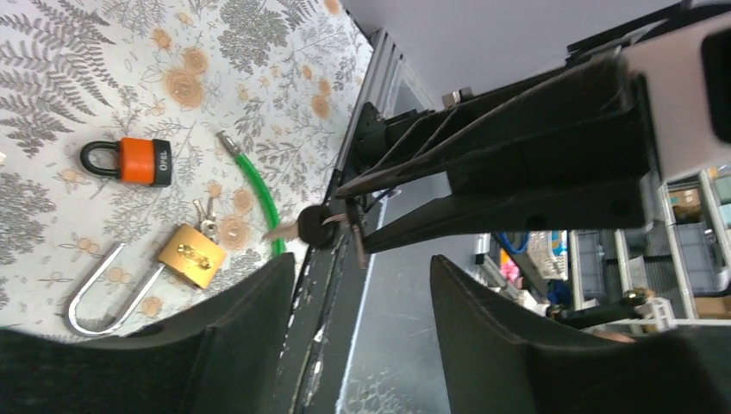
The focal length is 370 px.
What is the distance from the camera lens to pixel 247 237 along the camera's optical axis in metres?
0.444

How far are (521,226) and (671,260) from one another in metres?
4.133

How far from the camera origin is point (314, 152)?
0.558 metres

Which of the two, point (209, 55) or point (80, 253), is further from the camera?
point (209, 55)

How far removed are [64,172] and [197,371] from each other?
1.142 feet

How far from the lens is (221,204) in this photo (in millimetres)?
426

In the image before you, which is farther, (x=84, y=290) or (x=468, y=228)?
(x=84, y=290)

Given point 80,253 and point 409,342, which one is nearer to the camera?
point 80,253

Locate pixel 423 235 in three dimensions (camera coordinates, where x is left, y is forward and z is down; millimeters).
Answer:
(-26, 169, 11)

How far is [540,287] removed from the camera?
4.655 feet

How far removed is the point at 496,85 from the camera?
2.797 feet

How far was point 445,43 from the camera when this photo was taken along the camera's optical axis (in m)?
0.788

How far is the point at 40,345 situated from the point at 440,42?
0.860 metres

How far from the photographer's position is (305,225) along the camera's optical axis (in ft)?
0.629

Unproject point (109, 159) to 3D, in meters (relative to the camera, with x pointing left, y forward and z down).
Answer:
(0.241, 0.343, -0.048)

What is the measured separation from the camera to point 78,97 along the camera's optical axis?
33.3 centimetres

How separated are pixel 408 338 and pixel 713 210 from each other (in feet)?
12.886

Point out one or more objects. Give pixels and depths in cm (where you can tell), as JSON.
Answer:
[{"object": "brass padlock", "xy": [191, 254], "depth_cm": 37.2}, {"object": "green cable", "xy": [257, 191]}, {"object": "orange padlock", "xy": [142, 161], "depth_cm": 34.6}]
